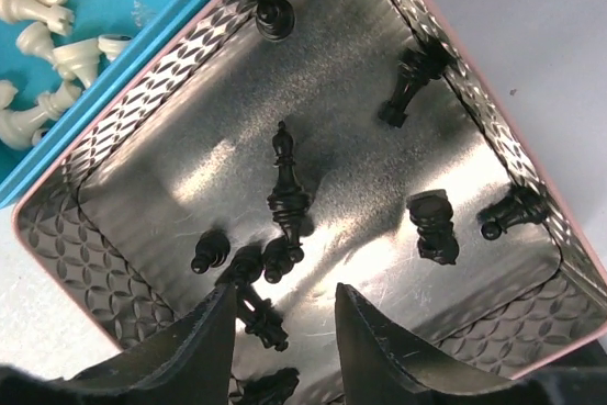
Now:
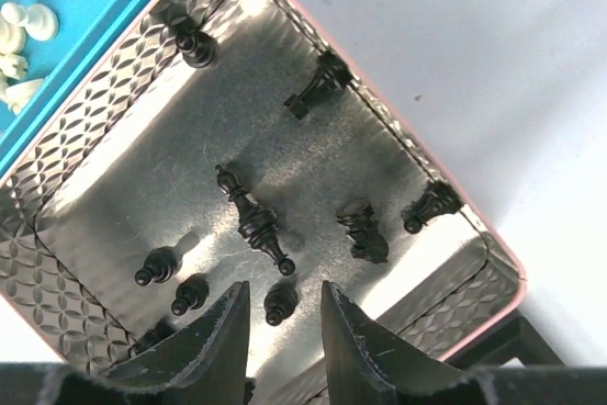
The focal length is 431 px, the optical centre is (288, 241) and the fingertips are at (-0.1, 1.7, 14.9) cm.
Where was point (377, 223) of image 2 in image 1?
[452, 225]
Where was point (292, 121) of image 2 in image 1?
[371, 108]
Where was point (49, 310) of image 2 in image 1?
[99, 291]
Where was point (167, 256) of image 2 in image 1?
[221, 240]
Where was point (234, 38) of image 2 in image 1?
[316, 8]
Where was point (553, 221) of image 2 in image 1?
out of view
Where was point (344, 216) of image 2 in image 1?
[420, 217]
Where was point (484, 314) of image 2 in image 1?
[562, 334]
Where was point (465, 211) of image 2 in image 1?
[550, 221]
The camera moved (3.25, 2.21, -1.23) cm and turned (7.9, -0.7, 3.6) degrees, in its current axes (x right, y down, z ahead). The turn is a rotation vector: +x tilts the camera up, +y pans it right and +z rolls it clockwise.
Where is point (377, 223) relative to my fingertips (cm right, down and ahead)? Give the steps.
Same point in image 1: (452, 225)
Lens distortion: small
Corrected for the turn = (452, 225) rotated by (-7.9, 0.7, -3.6) degrees = (459, 274)
Shift in x = 459 - 377 = 82 px
Pixels from centre = 459 - 288 = 171 px
Depth = (focal length × move right - pixels from centre × move ahead) / shift = (431 × 3.25 - 171 × (-1.23)) / 82 = (1400.75 - (-210.33)) / 82 = 1611.08 / 82 = 19.6 cm
Right of the camera = (x - centre x) × depth / focal length = (377 - 288) × 19.6 / 431 = 4.0 cm
Down from the camera = (y - centre y) × depth / focal length = (223 - 241) × 19.6 / 431 = -0.8 cm
Offset = (right, down, depth) - fingertips = (4.0, -0.8, 19.6) - (-0.1, 1.7, 14.9) = (4.1, -2.5, 4.7) cm
Would closing now pinch that exact spot? no
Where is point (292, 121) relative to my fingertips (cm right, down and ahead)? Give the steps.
Same point in image 1: (371, 108)
Lens distortion: small
Corrected for the turn = (371, 108) rotated by (-7.9, 0.7, -3.6) degrees = (367, 166)
Shift in x = 367 - 292 = 75 px
Pixels from centre = 367 - 288 = 79 px
Depth = (focal length × move right - pixels from centre × move ahead) / shift = (431 × 3.25 - 79 × (-1.23)) / 75 = (1400.75 - (-97.17)) / 75 = 1497.92 / 75 = 20.0 cm
Right of the camera = (x - centre x) × depth / focal length = (292 - 288) × 20.0 / 431 = 0.2 cm
Down from the camera = (y - centre y) × depth / focal length = (121 - 241) × 20.0 / 431 = -5.6 cm
Offset = (right, down, depth) - fingertips = (0.2, -5.6, 20.0) - (-0.1, 1.7, 14.9) = (0.3, -7.3, 5.1) cm
Would closing now pinch that exact spot? no
